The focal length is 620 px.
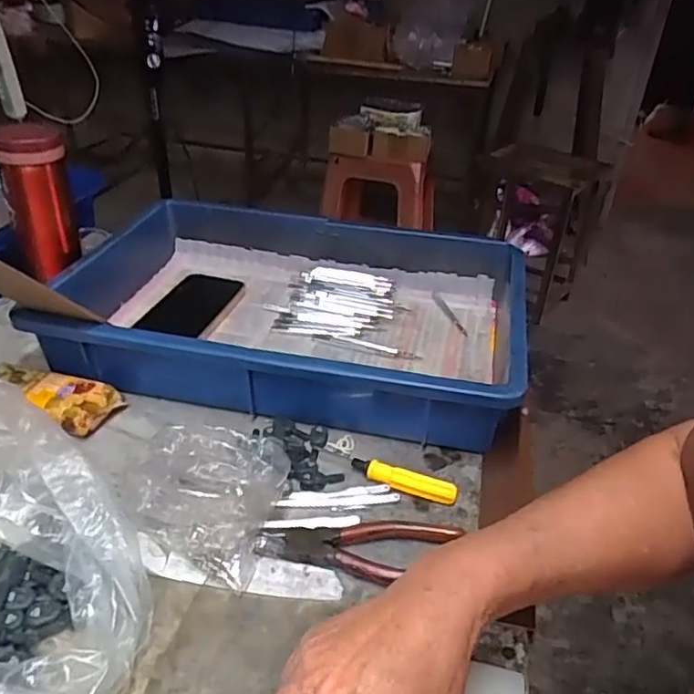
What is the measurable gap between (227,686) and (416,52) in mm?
1758

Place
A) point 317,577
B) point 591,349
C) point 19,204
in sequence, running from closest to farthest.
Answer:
point 317,577 < point 19,204 < point 591,349

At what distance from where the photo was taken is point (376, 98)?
1833 mm

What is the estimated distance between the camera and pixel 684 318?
6.024ft

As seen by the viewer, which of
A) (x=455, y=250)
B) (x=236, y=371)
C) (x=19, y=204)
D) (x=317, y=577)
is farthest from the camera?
(x=455, y=250)

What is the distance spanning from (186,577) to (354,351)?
0.277 m

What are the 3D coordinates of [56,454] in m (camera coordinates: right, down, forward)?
(-0.185, 0.069, 0.396)

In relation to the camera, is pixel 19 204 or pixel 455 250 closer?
pixel 19 204

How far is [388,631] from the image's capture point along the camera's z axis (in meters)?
0.270

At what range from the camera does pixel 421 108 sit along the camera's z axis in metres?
1.716

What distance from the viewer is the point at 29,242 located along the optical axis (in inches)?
23.89

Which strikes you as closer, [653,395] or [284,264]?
[284,264]

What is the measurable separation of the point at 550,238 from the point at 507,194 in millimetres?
227

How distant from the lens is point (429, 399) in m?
0.466

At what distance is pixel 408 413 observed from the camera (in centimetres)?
48.6

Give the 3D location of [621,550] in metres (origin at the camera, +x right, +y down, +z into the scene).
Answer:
(0.143, 0.106, 0.318)

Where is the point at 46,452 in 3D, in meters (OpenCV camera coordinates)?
(-0.190, 0.067, 0.392)

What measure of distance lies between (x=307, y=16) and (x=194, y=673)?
1.877m

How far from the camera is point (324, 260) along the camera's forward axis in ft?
2.364

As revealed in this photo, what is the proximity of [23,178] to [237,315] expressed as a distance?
0.773 feet

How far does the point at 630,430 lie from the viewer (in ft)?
4.734

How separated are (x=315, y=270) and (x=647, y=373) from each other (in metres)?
1.272

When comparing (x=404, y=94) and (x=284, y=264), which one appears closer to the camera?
(x=284, y=264)
